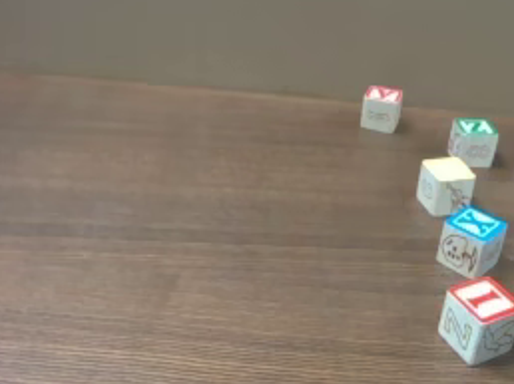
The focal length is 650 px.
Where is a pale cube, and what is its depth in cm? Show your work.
Position in the image: (483, 315)
Endpoints: (449, 288), (510, 349)
Size in the image = sqrt((510 - 449)^2 + (349 - 288)^2) = 86 px
Physical size: about 4.6 cm
Depth = focal length * physical size / size in the image = 650 * 4.6 / 86 = 34.8 cm
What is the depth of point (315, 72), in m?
0.612
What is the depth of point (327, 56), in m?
0.604
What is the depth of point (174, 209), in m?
0.436
